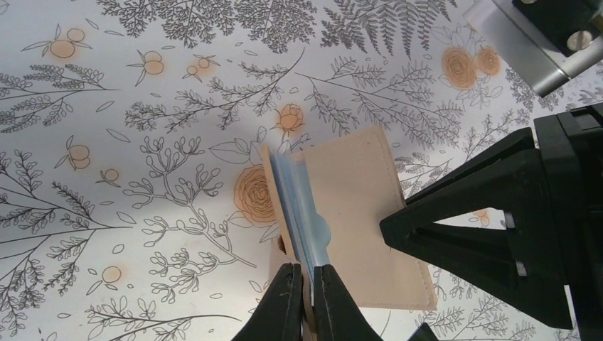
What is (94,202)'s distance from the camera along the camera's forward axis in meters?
0.169

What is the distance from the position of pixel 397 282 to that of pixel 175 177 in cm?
14.3

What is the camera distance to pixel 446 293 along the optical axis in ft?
0.798

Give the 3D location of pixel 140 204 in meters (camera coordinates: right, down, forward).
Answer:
(-0.094, 0.020, 0.177)

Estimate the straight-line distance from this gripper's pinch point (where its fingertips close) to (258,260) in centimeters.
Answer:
10.8

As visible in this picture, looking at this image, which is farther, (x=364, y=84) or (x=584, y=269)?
(x=364, y=84)

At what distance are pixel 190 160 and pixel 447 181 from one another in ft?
0.478

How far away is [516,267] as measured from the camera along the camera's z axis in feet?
0.407

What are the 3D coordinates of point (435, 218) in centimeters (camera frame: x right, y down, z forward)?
(6.0, 2.2, 13.8)

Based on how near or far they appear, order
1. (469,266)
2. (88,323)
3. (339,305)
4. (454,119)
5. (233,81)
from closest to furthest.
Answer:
(339,305), (469,266), (88,323), (233,81), (454,119)

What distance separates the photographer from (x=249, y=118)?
20.6cm

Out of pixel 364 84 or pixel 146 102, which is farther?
pixel 364 84

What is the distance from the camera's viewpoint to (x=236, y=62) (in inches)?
8.18

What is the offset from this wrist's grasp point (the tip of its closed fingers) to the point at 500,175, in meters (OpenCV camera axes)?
(0.070, -0.032, 0.015)

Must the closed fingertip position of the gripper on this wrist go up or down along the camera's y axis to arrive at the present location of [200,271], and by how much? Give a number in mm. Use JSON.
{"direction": "down", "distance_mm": 27}

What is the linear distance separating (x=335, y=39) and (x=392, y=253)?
0.164 m

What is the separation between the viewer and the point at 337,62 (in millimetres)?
235

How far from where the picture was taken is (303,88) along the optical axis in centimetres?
22.3

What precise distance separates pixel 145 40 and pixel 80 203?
0.104 m

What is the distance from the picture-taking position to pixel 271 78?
215mm

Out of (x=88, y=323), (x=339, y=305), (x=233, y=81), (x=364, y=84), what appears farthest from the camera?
(x=364, y=84)

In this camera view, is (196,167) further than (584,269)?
Yes

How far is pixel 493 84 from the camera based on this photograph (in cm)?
29.3

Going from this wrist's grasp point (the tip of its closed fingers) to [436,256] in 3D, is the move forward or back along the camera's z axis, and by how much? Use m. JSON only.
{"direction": "forward", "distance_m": 0.052}

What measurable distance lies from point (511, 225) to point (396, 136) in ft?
0.452

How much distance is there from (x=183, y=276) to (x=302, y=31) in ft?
0.611

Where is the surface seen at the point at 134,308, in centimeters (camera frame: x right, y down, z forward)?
(-9.4, 7.7, 16.9)
